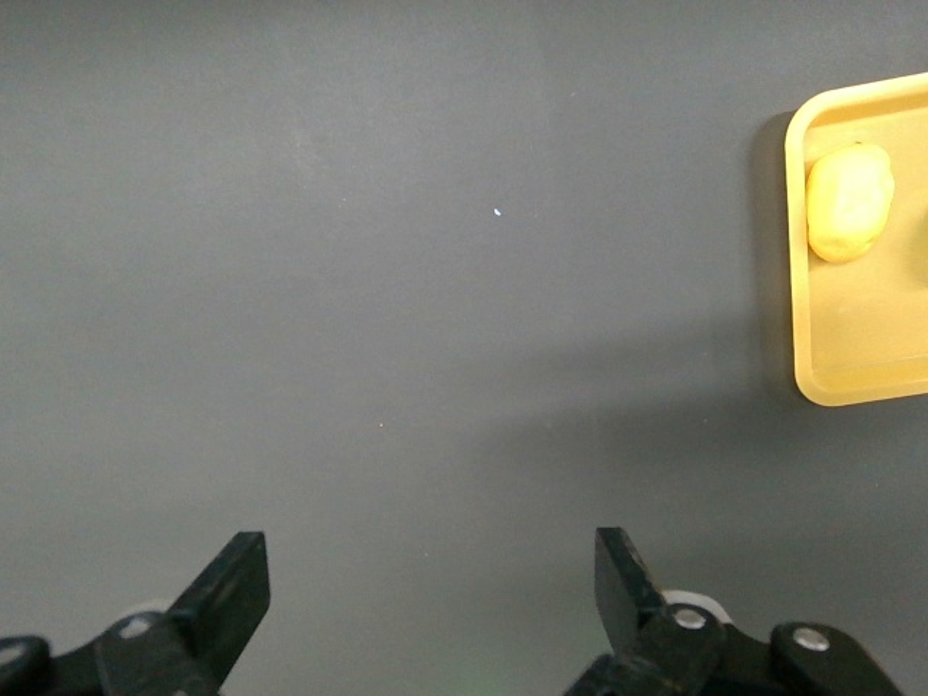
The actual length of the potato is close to 0.091 meters.
